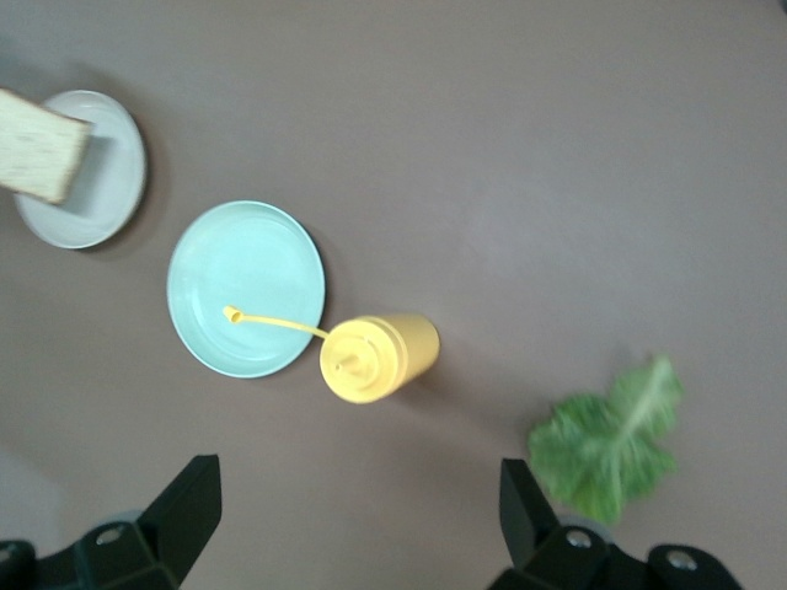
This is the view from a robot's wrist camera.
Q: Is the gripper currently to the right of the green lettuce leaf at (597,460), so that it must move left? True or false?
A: false
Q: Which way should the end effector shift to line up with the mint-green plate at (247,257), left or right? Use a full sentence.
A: In the photo, the mint-green plate at (247,257) is found to the left of the gripper.
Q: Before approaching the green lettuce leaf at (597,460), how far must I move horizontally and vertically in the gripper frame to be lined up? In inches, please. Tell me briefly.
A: You'd move 7.9in to the right and 4.9in down.
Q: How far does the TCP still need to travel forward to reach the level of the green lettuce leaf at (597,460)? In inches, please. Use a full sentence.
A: The along-axis distance from the fingertips to the green lettuce leaf at (597,460) works out to 10.4in.
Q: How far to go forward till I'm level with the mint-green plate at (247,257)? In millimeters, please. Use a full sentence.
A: The approach depth from the fingertips to the mint-green plate at (247,257) is about 397mm.
